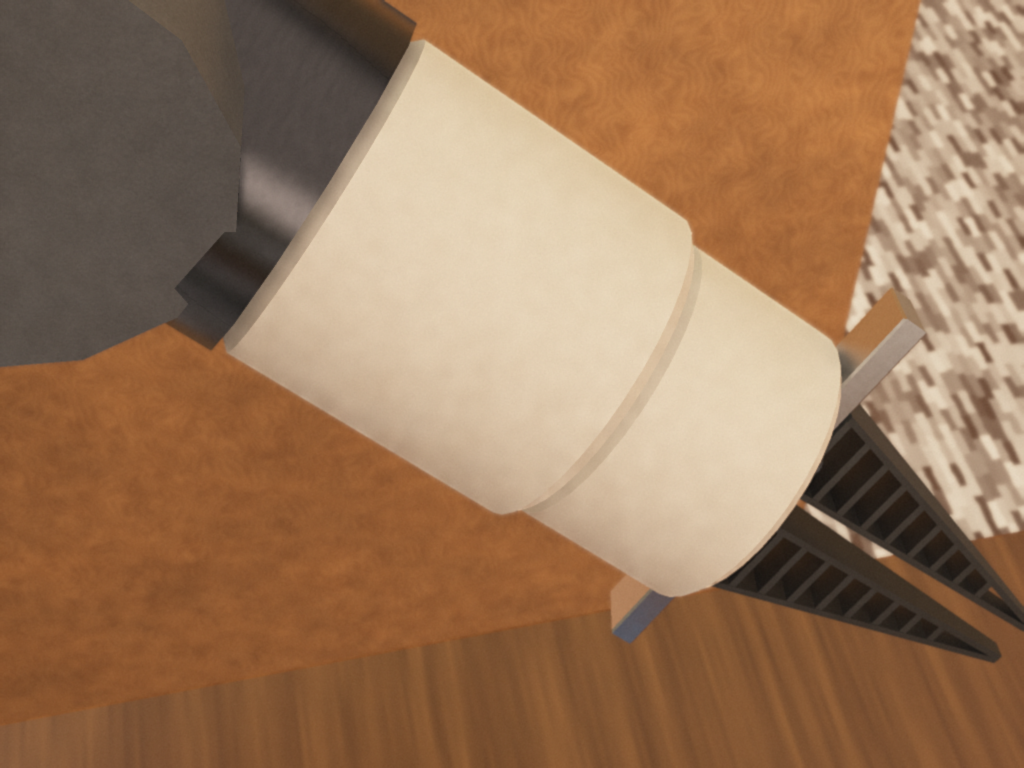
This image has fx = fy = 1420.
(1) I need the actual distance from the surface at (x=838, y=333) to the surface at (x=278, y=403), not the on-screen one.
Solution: Roughly 34.8 cm
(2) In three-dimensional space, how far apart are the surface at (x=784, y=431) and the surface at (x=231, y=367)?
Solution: Roughly 57.1 cm
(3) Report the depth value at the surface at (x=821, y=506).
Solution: Roughly 30.1 cm
